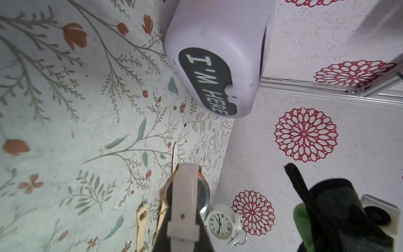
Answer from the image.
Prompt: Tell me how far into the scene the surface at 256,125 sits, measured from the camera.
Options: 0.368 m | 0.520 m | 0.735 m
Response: 0.735 m

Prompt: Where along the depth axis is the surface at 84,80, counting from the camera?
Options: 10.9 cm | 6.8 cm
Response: 10.9 cm

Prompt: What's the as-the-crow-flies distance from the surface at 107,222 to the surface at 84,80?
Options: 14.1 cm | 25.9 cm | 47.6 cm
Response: 14.1 cm

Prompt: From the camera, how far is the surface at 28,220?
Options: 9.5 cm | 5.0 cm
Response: 9.5 cm

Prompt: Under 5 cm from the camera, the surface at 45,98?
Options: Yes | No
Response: No

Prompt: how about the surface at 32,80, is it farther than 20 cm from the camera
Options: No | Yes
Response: No

